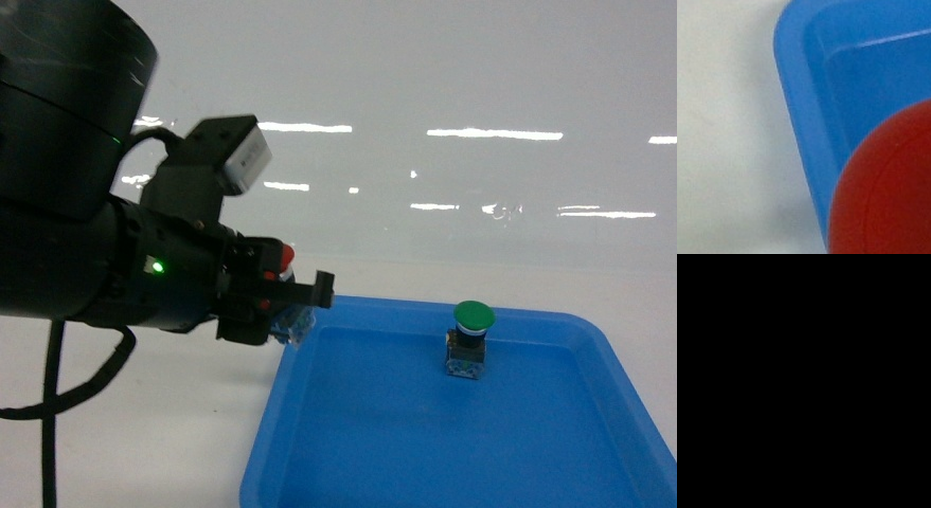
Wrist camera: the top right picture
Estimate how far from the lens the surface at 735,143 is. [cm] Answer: 27.4 centimeters
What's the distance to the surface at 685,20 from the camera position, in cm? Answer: 30.1 centimeters
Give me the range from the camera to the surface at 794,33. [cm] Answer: 25.8 centimeters
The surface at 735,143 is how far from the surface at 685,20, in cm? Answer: 7.6 centimeters
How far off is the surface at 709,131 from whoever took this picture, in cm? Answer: 27.7 centimeters
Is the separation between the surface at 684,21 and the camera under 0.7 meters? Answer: yes
